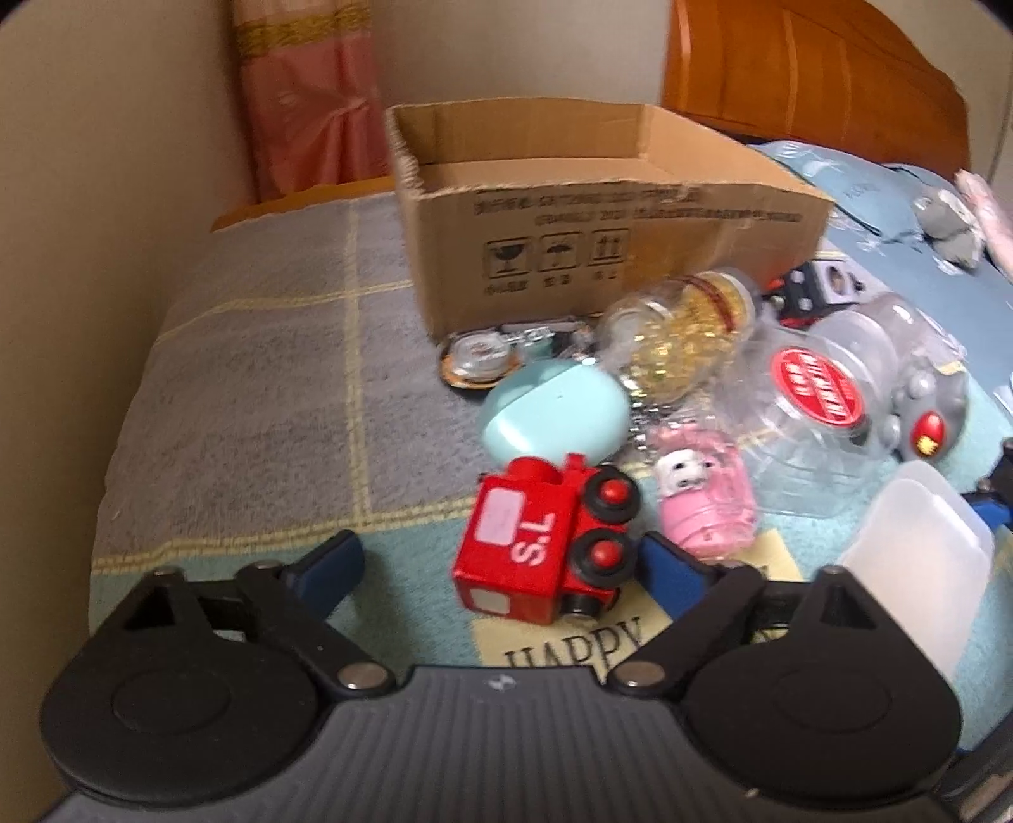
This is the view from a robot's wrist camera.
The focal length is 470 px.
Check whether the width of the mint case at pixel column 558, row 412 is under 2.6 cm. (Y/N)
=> N
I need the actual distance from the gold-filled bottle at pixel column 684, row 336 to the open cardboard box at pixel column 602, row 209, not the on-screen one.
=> 6.7 cm
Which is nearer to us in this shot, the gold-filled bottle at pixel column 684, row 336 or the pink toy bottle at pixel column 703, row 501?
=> The pink toy bottle
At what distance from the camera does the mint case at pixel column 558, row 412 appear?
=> 16.8 cm
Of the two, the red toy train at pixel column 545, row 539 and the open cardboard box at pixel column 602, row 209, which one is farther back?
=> The open cardboard box
